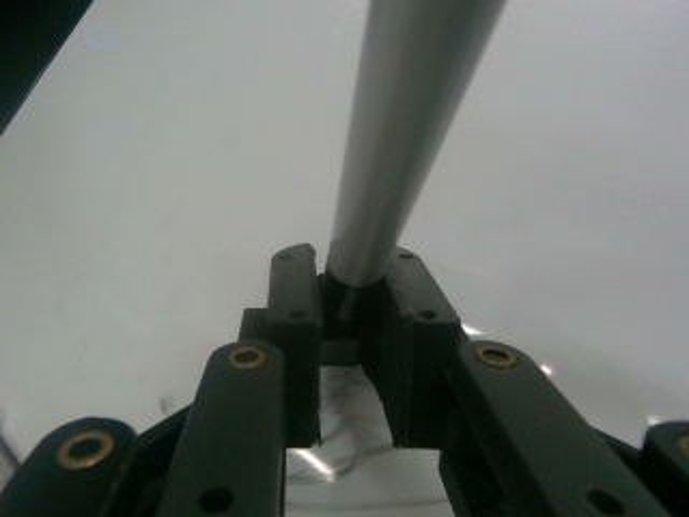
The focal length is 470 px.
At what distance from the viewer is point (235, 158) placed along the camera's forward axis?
0.15 metres

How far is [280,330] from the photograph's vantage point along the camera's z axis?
76 mm

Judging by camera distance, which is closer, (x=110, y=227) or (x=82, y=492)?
(x=82, y=492)

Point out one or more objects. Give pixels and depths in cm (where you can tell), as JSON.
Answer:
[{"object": "silver-grey marker", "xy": [399, 130]}, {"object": "board", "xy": [169, 194], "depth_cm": 15.8}]

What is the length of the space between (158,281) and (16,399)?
68 mm

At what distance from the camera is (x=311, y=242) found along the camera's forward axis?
0.12 metres

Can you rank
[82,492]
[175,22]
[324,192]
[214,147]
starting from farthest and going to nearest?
[175,22]
[214,147]
[324,192]
[82,492]

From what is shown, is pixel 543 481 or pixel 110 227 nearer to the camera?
pixel 543 481

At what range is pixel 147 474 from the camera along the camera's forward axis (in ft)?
0.19

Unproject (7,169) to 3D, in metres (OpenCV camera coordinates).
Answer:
(-0.157, -0.042, 0.204)

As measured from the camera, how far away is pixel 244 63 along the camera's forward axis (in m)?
0.17

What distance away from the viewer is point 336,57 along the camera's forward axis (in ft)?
0.50

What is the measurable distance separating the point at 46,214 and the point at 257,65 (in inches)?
4.14

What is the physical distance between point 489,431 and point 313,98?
0.390 feet

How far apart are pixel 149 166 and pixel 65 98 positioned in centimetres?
8.2

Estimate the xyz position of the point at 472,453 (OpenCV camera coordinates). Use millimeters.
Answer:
(18, 28, 68)

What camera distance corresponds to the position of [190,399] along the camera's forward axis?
12.7 centimetres

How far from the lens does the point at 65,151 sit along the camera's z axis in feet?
0.62
